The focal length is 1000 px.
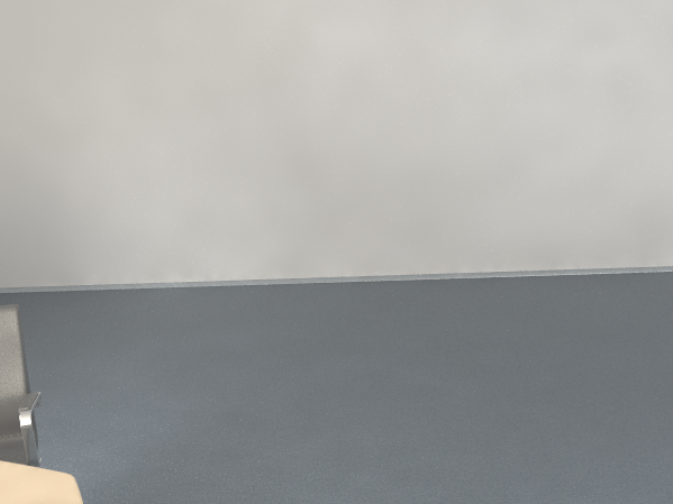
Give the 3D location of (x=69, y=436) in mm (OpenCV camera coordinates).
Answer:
(-1392, 959, 5156)

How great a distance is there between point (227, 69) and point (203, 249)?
130 centimetres

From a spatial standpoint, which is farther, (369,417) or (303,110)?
(303,110)

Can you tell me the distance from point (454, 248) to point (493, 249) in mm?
278

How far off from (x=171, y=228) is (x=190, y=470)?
8.92ft

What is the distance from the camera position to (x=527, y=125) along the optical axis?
22.3ft

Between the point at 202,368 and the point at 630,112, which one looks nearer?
the point at 202,368

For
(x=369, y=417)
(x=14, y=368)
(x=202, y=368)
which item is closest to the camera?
(x=14, y=368)

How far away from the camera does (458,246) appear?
7.08 meters

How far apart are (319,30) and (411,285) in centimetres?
186

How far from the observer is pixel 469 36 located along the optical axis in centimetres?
663

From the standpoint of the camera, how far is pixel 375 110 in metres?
6.81

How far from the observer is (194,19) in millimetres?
6675

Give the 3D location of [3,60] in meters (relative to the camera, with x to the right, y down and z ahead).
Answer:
(-2.25, -1.30, 6.82)

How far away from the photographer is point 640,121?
266 inches

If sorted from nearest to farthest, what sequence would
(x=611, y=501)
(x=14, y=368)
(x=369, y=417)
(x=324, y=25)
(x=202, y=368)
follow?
1. (x=14, y=368)
2. (x=611, y=501)
3. (x=369, y=417)
4. (x=202, y=368)
5. (x=324, y=25)

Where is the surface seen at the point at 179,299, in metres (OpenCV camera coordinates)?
(-1.11, 0.33, 7.01)

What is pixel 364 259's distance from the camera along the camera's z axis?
7.14 metres

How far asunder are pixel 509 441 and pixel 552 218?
251 cm

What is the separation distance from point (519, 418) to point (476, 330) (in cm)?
118

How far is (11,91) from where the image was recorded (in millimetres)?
6883

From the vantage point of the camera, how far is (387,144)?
6874 millimetres

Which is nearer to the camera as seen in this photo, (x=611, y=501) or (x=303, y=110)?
(x=611, y=501)
